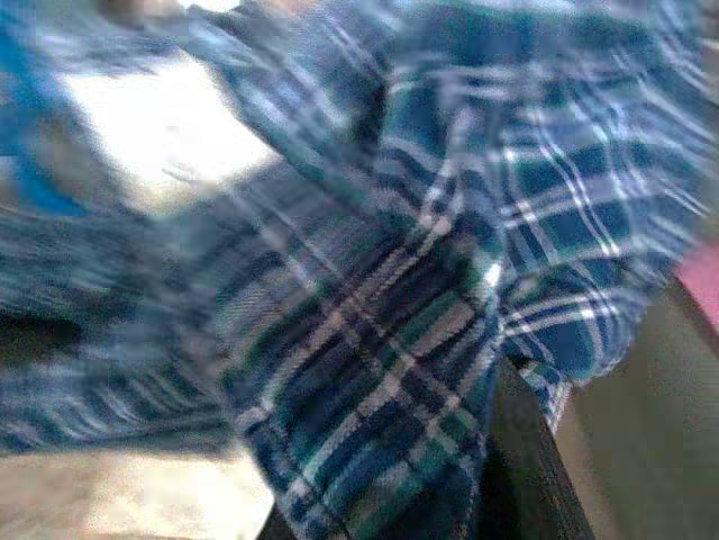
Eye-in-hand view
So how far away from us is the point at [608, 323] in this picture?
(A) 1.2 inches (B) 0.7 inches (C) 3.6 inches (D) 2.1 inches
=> (C)
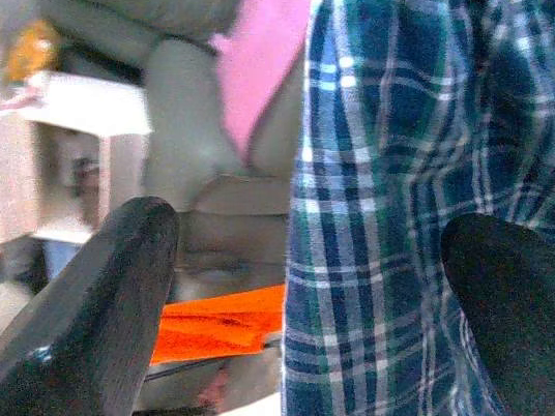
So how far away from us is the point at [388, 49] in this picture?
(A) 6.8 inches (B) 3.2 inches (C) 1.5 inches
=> (B)
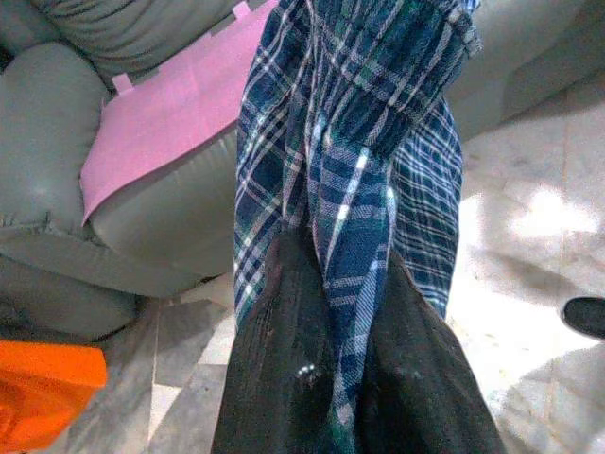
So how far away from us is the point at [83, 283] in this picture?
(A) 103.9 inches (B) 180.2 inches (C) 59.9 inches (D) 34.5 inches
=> (D)
